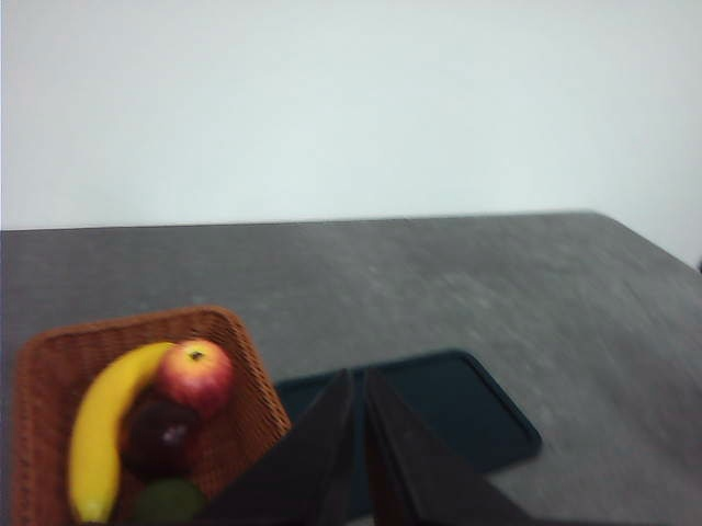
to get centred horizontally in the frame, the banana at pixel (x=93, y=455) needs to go right.
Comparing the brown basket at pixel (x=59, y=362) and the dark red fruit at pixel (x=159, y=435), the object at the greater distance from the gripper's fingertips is the brown basket.
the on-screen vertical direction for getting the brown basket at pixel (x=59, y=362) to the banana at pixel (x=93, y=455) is down
